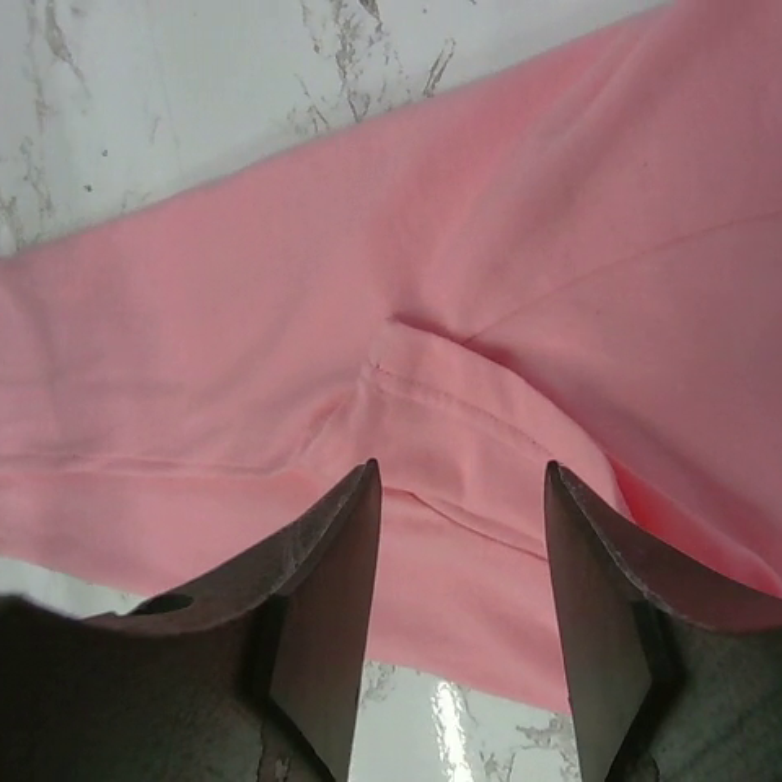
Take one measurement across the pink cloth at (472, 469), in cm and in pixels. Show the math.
Real size ≈ 21.7 cm
Endpoints: (472, 85), (472, 685)
Apparent size = 685 - 85 = 600 px
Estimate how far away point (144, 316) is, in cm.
30.4
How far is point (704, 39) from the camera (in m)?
0.164
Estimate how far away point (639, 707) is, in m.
0.068
